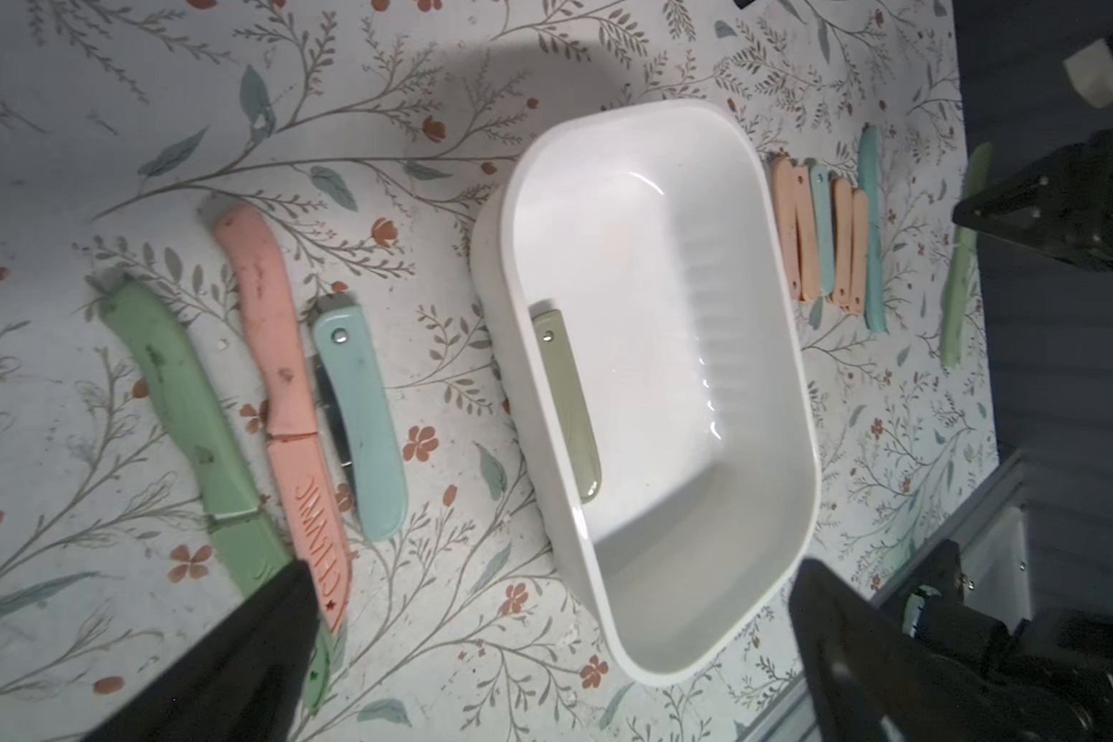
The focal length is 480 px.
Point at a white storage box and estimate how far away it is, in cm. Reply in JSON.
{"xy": [669, 325], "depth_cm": 30.4}
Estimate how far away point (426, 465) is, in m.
0.229
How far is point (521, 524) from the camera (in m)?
0.254
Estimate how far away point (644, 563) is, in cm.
29.0
